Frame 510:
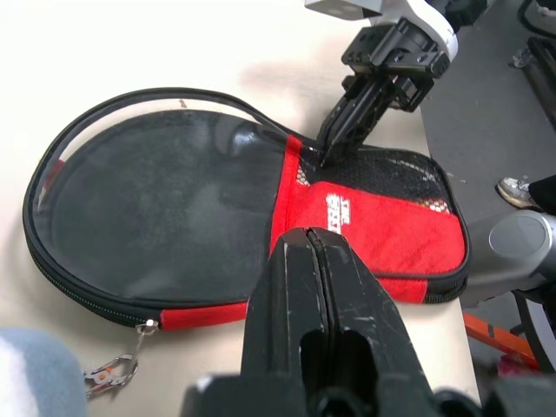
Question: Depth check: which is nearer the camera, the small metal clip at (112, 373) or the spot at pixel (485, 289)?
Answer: small metal clip at (112, 373)

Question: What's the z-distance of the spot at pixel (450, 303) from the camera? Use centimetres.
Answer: 21.5

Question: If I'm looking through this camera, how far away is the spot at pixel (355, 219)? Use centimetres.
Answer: 22.1

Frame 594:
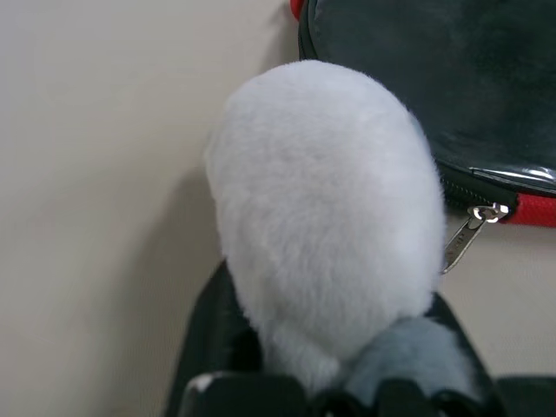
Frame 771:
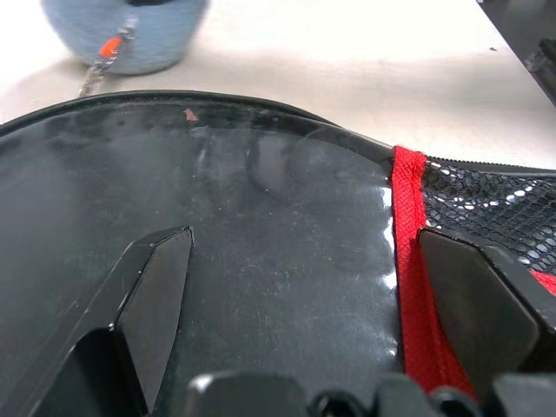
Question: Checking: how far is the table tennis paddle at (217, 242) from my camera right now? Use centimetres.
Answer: 11.2

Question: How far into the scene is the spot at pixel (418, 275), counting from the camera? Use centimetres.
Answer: 10.2

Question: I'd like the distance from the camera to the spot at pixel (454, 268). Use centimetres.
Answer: 8.5

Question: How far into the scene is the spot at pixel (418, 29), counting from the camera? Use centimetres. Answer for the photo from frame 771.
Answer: 24.2

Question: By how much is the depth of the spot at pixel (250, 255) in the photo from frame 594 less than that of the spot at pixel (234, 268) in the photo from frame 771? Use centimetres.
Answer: 4.5

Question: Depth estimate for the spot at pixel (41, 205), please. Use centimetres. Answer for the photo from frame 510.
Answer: 18.5

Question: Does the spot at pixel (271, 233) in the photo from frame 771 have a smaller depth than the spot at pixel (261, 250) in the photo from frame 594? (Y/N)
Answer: N

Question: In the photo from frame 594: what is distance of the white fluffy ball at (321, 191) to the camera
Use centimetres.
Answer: 6.0

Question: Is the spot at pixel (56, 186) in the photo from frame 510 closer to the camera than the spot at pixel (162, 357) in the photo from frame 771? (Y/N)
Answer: N

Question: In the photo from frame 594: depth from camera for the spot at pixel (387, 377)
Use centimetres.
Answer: 6.1

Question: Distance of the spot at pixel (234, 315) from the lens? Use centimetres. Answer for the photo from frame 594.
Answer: 6.2

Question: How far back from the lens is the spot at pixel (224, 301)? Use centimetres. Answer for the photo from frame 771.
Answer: 10.0

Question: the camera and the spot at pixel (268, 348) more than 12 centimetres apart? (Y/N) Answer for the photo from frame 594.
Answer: N

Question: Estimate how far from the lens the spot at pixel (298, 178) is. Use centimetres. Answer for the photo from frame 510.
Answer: 23.5

